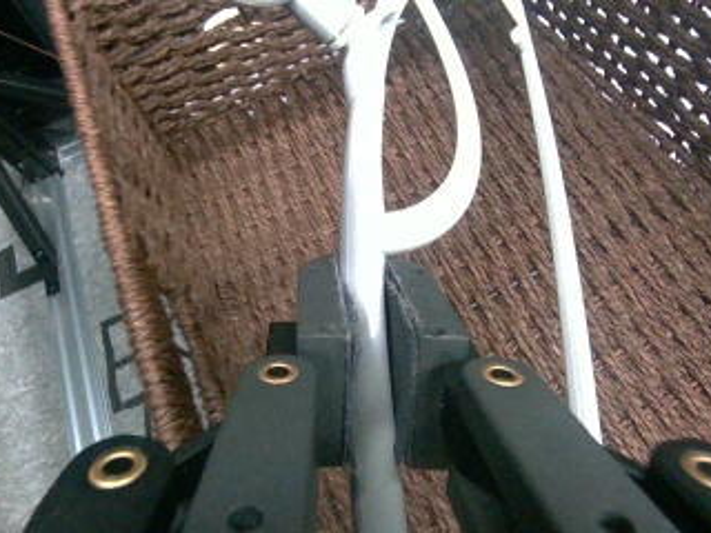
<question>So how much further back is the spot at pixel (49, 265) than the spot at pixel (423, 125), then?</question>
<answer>75.3 centimeters</answer>
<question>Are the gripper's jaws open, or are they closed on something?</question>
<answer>Closed on something</answer>
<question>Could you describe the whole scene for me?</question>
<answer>A dark gripper with brass-coloured rings holds a white bar over a brown woven basket. A curved white piece and another thin white bar are also in view. On the left, outside the basket, there is a grey floor with a metal strip and some black parts.</answer>
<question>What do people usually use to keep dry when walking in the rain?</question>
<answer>An umbrella or raincoat</answer>
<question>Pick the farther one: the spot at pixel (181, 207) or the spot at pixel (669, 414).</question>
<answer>the spot at pixel (181, 207)</answer>
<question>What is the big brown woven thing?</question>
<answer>A wicker-style basket</answer>
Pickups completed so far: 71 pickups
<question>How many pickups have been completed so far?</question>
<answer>71 pickups</answer>
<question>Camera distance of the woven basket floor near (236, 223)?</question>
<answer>28.0 centimeters</answer>
